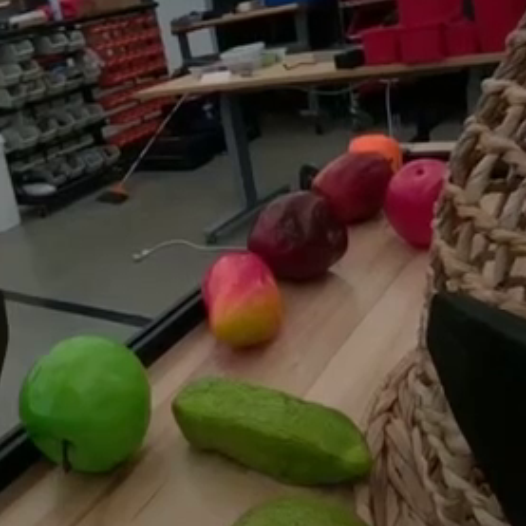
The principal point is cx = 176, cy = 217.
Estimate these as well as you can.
Q1. Report x, y, z in centimetres for the green apple, relative to the camera, with axes x right, y down, z forward.
A1. (-5.4, 10.7, 36.2)

